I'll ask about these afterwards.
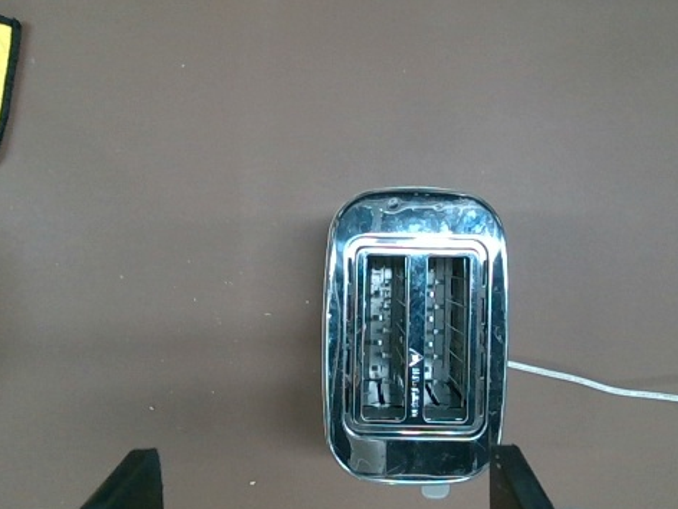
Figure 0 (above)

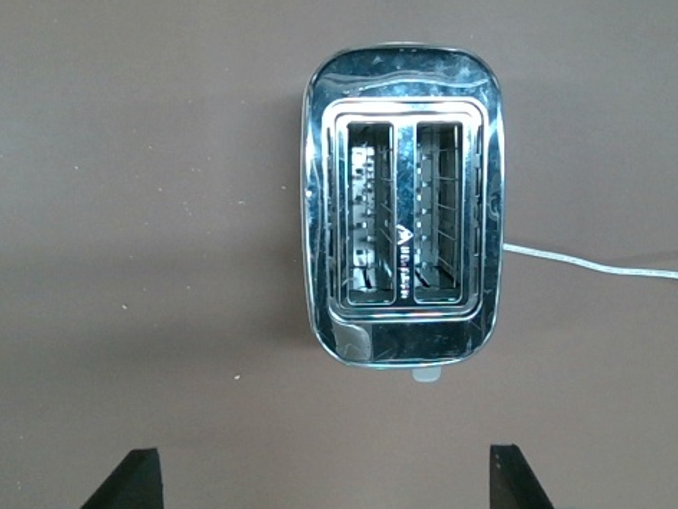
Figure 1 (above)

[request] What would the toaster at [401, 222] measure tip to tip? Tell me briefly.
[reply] Looks like 24.8 cm.
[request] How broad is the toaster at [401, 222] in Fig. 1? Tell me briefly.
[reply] 15.6 cm, roughly.
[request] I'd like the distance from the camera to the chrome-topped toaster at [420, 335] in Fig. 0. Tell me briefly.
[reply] Around 46.3 cm.
